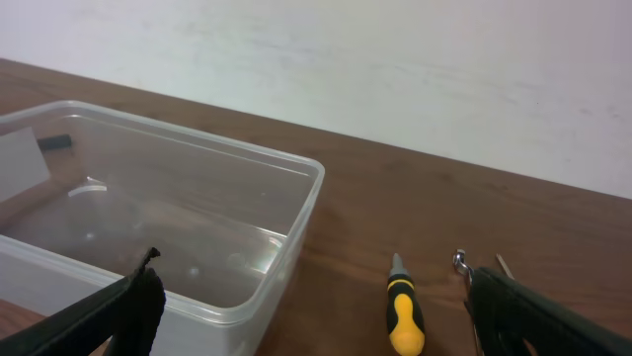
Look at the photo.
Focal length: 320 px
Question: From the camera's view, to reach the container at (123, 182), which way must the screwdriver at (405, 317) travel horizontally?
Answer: left

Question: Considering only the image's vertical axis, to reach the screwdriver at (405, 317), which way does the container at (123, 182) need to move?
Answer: down

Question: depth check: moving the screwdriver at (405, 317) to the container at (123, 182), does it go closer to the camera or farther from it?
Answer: farther

